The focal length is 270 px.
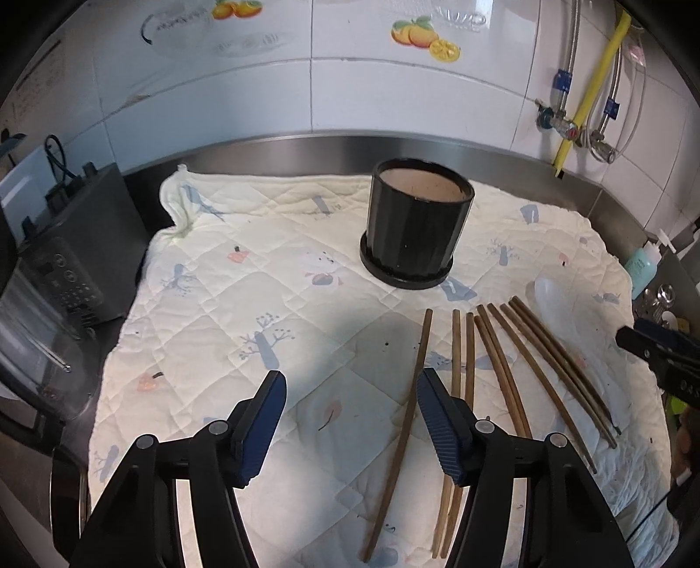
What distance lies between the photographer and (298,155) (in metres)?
0.319

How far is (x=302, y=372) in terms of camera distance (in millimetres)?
226

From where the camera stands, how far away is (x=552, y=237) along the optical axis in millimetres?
375

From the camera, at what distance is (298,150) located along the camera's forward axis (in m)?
0.313

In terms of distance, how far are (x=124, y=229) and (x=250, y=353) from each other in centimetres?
24.4

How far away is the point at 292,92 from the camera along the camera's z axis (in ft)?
0.874

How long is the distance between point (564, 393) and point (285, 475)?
286 millimetres

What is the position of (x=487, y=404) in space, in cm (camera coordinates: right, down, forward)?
(12.4, 9.2, 21.1)

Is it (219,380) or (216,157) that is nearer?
(219,380)

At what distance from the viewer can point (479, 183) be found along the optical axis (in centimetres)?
37.3

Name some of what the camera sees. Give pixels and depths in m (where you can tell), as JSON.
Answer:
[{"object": "black ribbed holder", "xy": [418, 232], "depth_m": 0.236}, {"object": "dark appliance", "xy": [66, 254]}, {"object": "quilted white cloth", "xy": [263, 315], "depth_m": 0.261}]

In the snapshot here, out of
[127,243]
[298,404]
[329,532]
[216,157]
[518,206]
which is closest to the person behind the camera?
[329,532]

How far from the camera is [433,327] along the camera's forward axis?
0.261 meters

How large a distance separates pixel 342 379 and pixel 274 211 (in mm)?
263

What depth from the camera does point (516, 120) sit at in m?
0.304

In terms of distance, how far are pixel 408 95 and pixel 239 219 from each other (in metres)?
0.300

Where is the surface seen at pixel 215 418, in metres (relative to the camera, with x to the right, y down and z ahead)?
(-0.115, 0.098, 0.193)

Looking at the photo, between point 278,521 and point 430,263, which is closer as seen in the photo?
point 278,521
